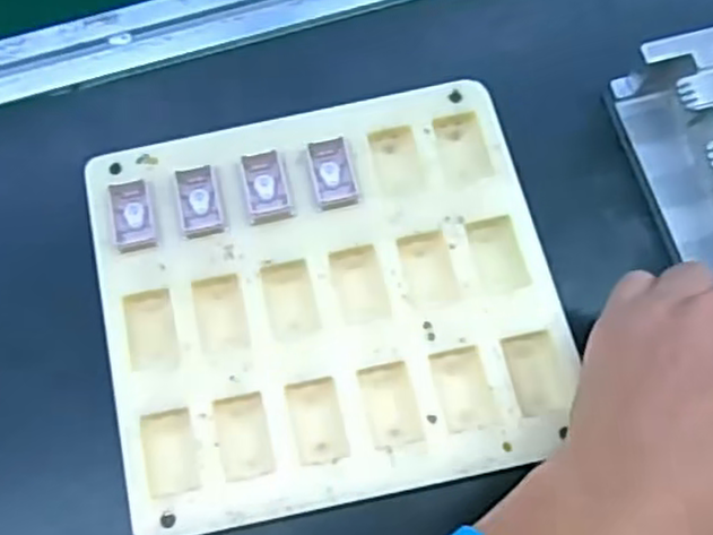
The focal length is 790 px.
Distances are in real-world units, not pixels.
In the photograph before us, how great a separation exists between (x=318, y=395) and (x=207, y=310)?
6.2 centimetres

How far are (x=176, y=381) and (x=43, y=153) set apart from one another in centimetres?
14.5

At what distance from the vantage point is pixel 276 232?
0.36 meters

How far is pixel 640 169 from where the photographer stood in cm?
40.1

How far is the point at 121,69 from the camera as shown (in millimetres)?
417

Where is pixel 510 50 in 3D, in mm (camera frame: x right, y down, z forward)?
(79, -114, 422)

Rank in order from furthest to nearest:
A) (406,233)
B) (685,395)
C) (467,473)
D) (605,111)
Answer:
(605,111) > (406,233) > (467,473) > (685,395)

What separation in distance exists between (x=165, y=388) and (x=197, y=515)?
0.05 m

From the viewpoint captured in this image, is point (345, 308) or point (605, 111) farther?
point (605, 111)

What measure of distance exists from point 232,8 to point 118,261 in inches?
6.47

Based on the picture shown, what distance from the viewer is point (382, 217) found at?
0.37 meters

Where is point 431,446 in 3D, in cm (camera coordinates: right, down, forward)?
(3.0, 7.4, 33.9)

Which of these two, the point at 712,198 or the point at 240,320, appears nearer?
the point at 240,320

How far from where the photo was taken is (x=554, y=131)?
0.41 metres

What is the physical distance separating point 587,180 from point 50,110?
277 millimetres

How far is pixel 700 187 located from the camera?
39.7cm

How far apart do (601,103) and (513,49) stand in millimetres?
53

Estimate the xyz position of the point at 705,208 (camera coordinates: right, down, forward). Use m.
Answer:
(0.164, -0.028, 0.396)

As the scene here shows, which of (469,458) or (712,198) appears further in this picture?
(712,198)

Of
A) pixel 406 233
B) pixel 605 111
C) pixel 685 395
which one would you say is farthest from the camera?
pixel 605 111

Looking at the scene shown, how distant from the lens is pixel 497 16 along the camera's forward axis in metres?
0.43

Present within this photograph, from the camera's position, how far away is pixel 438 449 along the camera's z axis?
338 mm

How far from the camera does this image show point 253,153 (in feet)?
1.22
